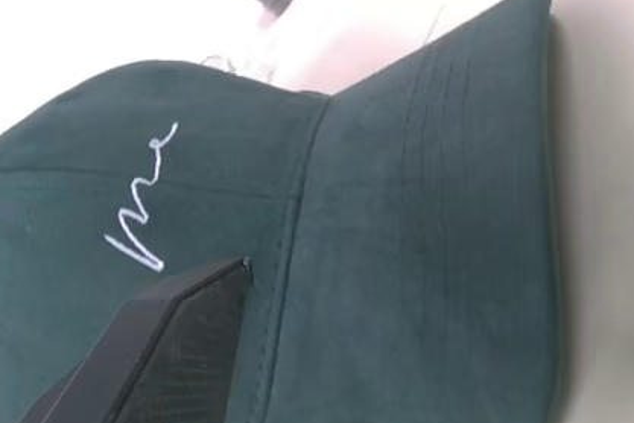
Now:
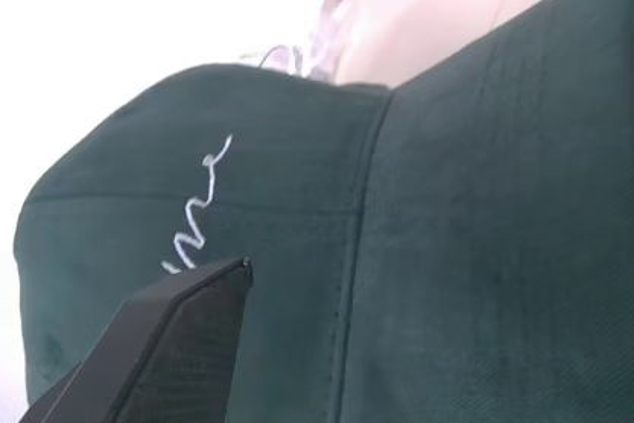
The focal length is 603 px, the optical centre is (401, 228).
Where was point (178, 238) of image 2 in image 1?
[122, 213]
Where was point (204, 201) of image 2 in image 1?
[150, 180]
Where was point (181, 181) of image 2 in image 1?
[127, 161]
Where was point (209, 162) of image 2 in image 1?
[155, 144]
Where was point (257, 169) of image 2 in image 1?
[202, 154]
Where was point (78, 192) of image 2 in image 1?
[20, 167]
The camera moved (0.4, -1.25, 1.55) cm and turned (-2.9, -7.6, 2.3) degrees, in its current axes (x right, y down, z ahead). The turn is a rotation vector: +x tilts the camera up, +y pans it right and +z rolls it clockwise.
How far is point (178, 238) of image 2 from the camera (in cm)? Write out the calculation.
Match in image 1: (122, 213)
Lens distortion: small
With the camera's turn undone = (122, 213) rotated by (2.9, 7.6, -2.3) degrees = (213, 193)
Shift in y = 193 − 238 = -45 px
Pixels from centre = 193 − 228 = -35 px
Depth = (focal length × move down − pixels from centre × move ahead) / shift = (603 × (-1.25) − (-35) × 1.55) / (-45) = (-753.75 − (-54.25)) / (-45) = -699.5 / (-45) = 15.5 cm
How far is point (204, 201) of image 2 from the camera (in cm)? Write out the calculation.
Match in image 1: (150, 180)
Lens distortion: small
With the camera's turn undone = (150, 180) rotated by (2.9, 7.6, -2.3) degrees = (236, 160)
Shift in y = 160 − 201 = -41 px
Pixels from centre = 160 − 228 = -68 px
Depth = (focal length × move down − pixels from centre × move ahead) / shift = (603 × (-1.25) − (-68) × 1.55) / (-41) = (-753.75 − (-105.4)) / (-41) = -648.35 / (-41) = 15.8 cm
